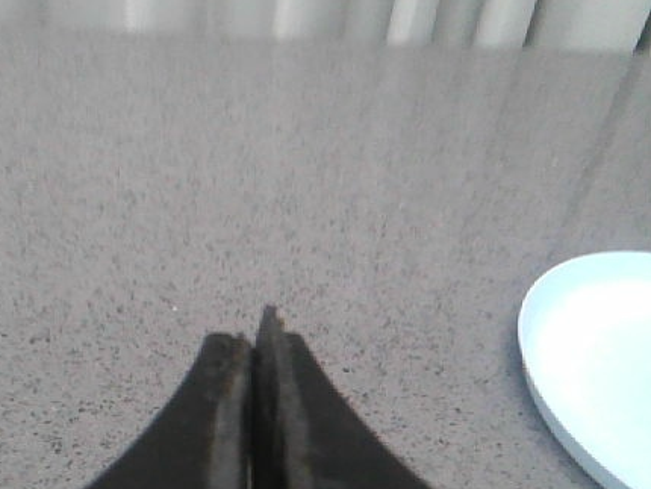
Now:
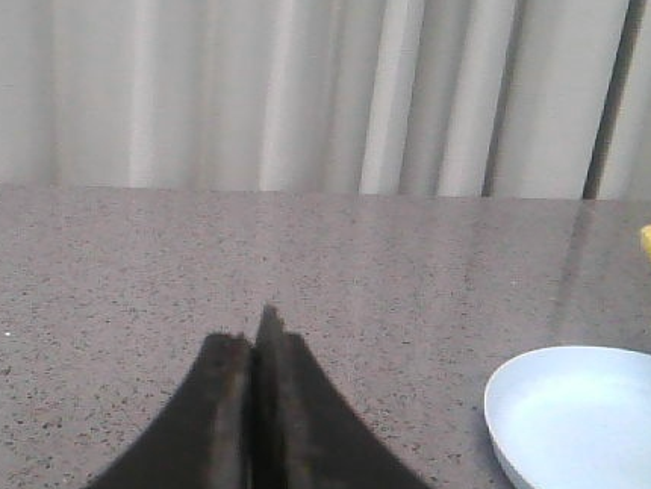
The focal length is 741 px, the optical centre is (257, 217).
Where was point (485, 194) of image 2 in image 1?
[529, 43]
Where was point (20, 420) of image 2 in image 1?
[4, 332]
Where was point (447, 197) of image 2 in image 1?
[485, 49]
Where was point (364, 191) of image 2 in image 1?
[392, 39]
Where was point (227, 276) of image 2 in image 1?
[236, 150]
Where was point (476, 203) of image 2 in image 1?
[517, 57]
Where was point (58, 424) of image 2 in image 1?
[46, 338]
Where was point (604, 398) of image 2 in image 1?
[650, 313]
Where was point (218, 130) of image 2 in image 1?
out of view
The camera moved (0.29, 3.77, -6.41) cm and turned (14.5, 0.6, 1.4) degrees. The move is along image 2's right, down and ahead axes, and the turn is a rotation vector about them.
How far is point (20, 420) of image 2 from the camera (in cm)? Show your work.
Match in image 1: (4, 332)
Lens distortion: small
Without the rotation = (4, 332) rotated by (-14.5, -0.6, -1.4) degrees = (-19, 544)
Parallax in y = 544 - 420 = 124 px
Pixels from centre = 544 - 217 = 327 px
Depth = (focal length * move down - pixels from centre * move ahead) / parallax = (741 * 3.77 - 327 * (-6.41)) / 124 = (2793.57 - (-2096.07)) / 124 = 4889.64 / 124 = 39.4 cm
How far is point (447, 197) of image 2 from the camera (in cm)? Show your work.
Match in image 1: (485, 49)
Lens distortion: small
Without the rotation = (485, 49) rotated by (-14.5, -0.6, -1.4) degrees = (469, 234)
Parallax in y = 234 - 197 = 37 px
Pixels from centre = 234 - 217 = 17 px
Depth = (focal length * move down - pixels from centre * move ahead) / parallax = (741 * 3.77 - 17 * (-6.41)) / 37 = (2793.57 - (-108.97)) / 37 = 2902.54 / 37 = 78.4 cm
